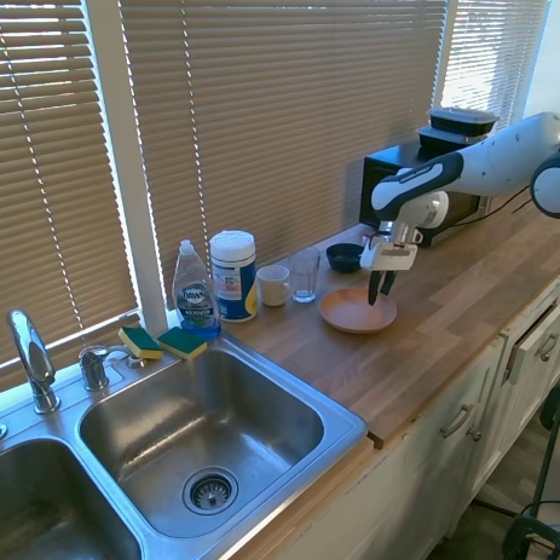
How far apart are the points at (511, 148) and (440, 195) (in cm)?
25.8
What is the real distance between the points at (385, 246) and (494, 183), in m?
0.335
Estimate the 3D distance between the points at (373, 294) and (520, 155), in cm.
50.6
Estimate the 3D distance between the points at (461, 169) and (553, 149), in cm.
15.6
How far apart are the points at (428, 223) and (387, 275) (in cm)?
21.4
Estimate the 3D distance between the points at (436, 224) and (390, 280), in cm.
21.4
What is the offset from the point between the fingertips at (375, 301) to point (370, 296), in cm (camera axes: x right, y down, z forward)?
-1.9, -1.3, -3.0
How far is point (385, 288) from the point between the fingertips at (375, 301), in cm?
4.4
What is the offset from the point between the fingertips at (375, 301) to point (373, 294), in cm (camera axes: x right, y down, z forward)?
-1.4, -1.9, -3.7
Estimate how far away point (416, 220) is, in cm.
107.8
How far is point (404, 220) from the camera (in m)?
1.075
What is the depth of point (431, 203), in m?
1.063
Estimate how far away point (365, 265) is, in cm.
116.3
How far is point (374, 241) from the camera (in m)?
1.155
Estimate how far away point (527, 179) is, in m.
0.840
